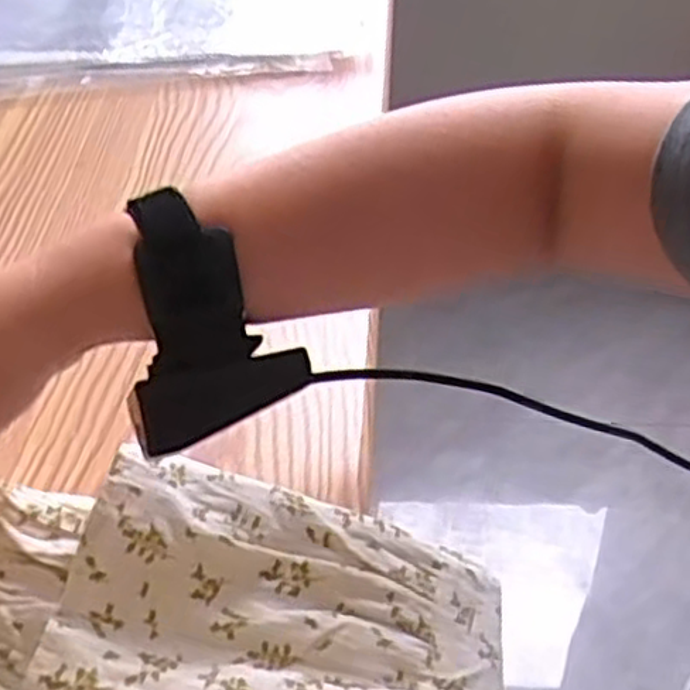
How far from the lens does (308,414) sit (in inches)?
17.94

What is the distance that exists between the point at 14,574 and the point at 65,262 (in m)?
0.136

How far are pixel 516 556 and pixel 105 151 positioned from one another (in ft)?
2.876

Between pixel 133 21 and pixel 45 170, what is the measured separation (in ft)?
0.606

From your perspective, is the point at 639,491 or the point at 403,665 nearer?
the point at 403,665

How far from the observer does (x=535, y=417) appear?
136.4 cm

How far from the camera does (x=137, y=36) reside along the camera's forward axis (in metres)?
0.708

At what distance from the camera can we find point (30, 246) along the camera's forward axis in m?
0.566

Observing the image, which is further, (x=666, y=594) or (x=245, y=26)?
(x=666, y=594)

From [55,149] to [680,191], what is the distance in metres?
0.468

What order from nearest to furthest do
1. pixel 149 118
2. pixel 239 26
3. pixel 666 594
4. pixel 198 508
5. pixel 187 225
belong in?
pixel 187 225 < pixel 198 508 < pixel 149 118 < pixel 239 26 < pixel 666 594

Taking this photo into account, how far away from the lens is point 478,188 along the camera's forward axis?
34.2 centimetres

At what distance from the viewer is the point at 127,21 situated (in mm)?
727

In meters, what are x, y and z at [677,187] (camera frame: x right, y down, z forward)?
(0.112, -0.053, 0.294)

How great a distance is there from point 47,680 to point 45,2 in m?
0.607

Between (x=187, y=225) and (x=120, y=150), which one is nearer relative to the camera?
(x=187, y=225)

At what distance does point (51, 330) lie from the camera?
0.330m

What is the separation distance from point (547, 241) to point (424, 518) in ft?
3.186

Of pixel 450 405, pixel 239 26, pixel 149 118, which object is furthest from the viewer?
pixel 450 405

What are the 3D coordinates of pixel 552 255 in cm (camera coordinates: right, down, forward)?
(8.2, -3.6, 35.0)

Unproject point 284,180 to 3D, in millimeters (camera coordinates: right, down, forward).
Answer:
(-23, -63, 341)

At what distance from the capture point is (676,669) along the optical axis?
115.7 cm

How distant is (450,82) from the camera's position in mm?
2469
